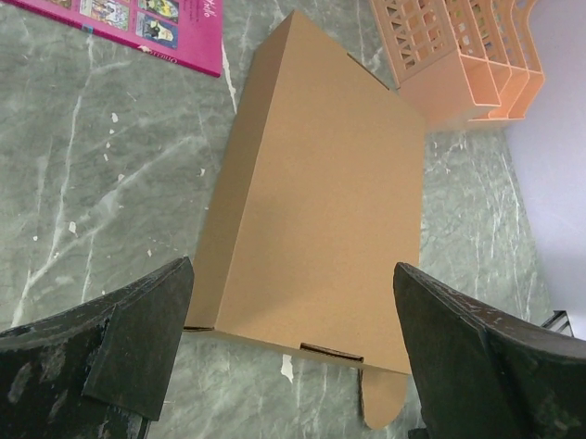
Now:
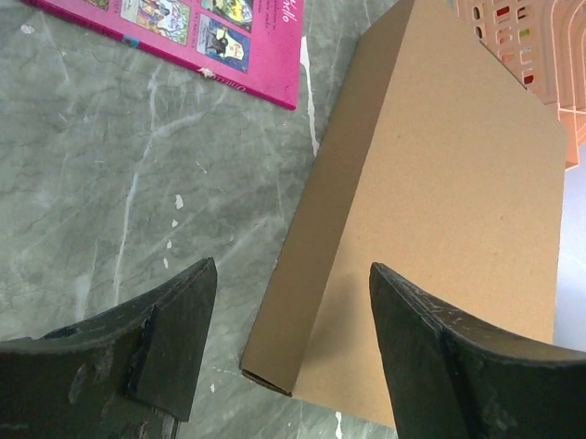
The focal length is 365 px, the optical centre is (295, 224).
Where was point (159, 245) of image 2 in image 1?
[100, 145]
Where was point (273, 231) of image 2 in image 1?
[196, 147]
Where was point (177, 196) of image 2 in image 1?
[113, 114]
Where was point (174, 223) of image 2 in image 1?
[111, 131]
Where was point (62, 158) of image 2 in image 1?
[25, 81]
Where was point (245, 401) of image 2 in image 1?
hidden
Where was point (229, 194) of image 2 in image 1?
[156, 116]
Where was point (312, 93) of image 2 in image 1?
[225, 53]
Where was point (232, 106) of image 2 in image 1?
[154, 58]
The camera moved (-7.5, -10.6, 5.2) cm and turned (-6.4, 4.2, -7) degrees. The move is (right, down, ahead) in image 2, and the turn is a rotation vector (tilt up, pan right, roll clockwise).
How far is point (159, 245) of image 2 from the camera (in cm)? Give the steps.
Same point in image 1: (100, 145)
Lens distortion: small
With the camera's turn undone = (100, 145) rotated by (6.4, -4.2, 7) degrees = (71, 69)
Disparity in y = 69 - 245 = -176 px
Pixels from centre = 69 - 224 = -155 px
Depth = (focal length * move down - pixels from centre * move ahead) / disparity = (365 * (-10.6) - (-155) * 5.2) / (-176) = (-3869 - (-806)) / (-176) = -3063 / (-176) = 17.4 cm
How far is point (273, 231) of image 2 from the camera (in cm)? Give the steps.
Same point in image 1: (196, 147)
Lens distortion: small
With the camera's turn undone = (196, 147) rotated by (6.4, -4.2, 7) degrees = (176, 87)
Disparity in y = 87 - 231 = -144 px
Pixels from centre = 87 - 224 = -137 px
Depth = (focal length * move down - pixels from centre * move ahead) / disparity = (365 * (-10.6) - (-137) * 5.2) / (-144) = (-3869 - (-712.4)) / (-144) = -3156.6 / (-144) = 21.9 cm
